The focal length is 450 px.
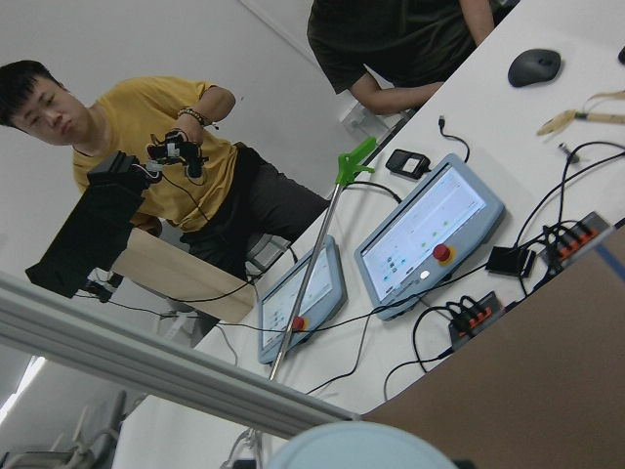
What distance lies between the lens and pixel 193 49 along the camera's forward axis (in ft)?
6.812

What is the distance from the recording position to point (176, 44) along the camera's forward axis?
205.1 cm

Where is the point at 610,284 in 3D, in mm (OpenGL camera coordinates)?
(308, -54, -467)

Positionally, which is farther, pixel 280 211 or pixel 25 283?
pixel 280 211

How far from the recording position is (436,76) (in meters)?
1.385

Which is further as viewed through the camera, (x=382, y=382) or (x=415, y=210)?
(x=415, y=210)

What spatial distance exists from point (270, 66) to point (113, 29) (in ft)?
2.303

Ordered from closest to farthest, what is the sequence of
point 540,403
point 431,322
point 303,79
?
point 540,403 < point 431,322 < point 303,79

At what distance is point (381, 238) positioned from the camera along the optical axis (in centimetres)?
94.4

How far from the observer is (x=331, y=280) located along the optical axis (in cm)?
101.6

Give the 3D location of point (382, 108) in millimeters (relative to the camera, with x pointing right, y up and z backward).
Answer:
(220, 397, -1446)

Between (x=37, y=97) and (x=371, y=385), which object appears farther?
(x=37, y=97)

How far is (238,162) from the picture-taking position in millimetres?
1624

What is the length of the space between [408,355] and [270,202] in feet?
2.752

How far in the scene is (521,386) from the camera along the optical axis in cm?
49.1

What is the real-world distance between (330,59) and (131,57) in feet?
3.607

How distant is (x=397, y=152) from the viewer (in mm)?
1063

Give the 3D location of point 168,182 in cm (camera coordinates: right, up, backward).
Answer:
(-48.9, 17.1, -152.2)

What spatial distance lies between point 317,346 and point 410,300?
0.285 meters

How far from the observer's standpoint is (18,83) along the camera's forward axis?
1286 millimetres

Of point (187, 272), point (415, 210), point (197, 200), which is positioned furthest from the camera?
point (197, 200)

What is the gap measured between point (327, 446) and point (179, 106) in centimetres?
147.8

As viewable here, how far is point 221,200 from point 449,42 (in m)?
0.890
